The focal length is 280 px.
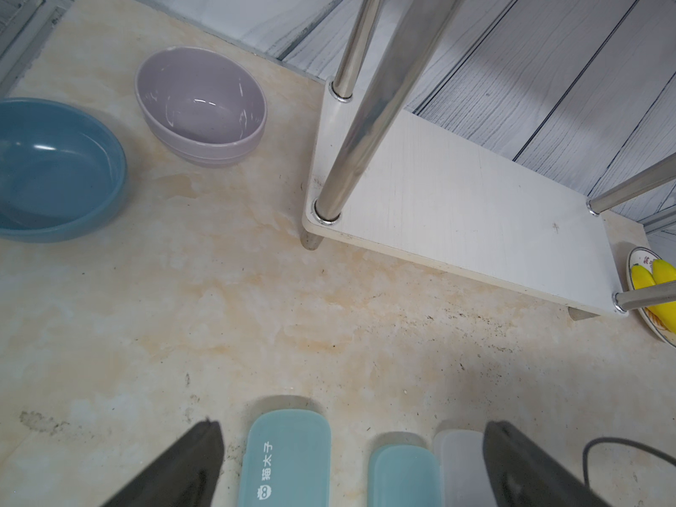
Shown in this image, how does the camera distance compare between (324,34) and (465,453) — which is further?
(324,34)

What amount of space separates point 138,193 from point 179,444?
0.899 feet

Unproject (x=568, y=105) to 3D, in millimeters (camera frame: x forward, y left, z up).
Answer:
(469, -379, 226)

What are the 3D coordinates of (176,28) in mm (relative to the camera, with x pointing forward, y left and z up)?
(374, 200, 261)

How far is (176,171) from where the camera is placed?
0.31 meters

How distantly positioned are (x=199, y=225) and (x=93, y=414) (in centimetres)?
16.8

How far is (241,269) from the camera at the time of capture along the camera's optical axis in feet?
0.96

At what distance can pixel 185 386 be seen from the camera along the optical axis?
240 mm

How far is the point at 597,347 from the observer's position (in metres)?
0.45

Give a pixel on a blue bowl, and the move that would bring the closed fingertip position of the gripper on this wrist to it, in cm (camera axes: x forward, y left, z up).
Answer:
(25, 171), offset (16.0, 26.8, 12.0)

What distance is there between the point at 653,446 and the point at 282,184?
2.188ft

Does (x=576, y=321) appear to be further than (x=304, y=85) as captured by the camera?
Yes

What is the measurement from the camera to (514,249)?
0.36 m

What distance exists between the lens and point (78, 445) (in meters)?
0.20

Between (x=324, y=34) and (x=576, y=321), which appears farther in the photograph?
(x=576, y=321)

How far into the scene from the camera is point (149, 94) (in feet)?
0.90

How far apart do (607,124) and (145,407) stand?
750 millimetres

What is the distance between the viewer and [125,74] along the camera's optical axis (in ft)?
1.07
